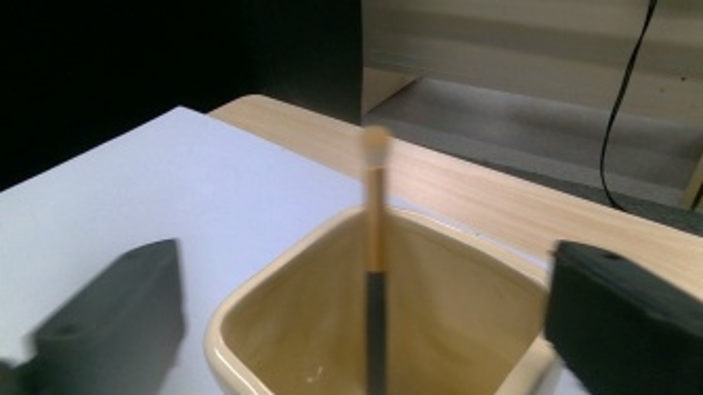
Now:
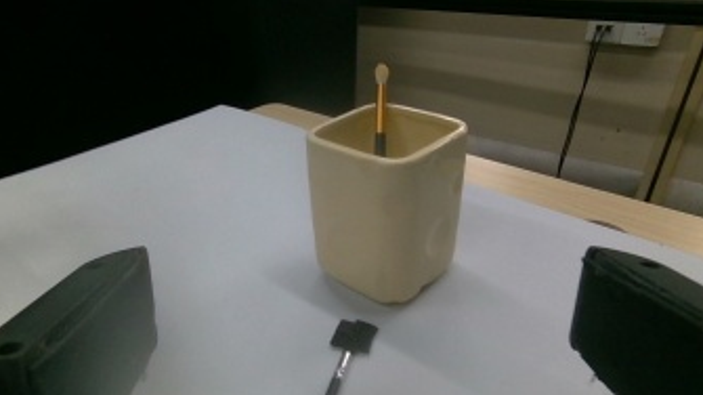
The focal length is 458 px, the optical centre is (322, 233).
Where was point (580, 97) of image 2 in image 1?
[637, 46]
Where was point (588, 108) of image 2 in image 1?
[648, 54]
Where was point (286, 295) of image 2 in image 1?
out of view
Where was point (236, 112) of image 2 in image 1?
[196, 117]
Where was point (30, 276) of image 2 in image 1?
out of view
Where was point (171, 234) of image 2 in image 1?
hidden
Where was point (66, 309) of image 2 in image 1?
on the gripper
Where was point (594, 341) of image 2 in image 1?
on the gripper
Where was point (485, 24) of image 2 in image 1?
out of view
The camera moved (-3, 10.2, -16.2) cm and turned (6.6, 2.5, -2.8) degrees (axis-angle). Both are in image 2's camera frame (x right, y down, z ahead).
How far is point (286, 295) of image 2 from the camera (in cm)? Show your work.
Match in image 1: out of view, so can't triangulate
Depth ≈ 32.8 cm
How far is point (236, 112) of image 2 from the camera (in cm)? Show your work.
Match in image 1: (196, 117)
Lens distortion: small
With the camera's turn undone = (196, 117) rotated by (-6.6, -2.5, 2.8) degrees = (182, 164)
Parallax in x = 182 - 236 = -54 px
Pixels from centre = 182 - 322 = -140 px
Depth = (focal length · move right - pixels from centre · move ahead) / parallax = (458 · (-3) - (-140) · (-16.2)) / (-54) = (-1374 - 2268) / (-54) = -3642 / (-54) = 67.4 cm
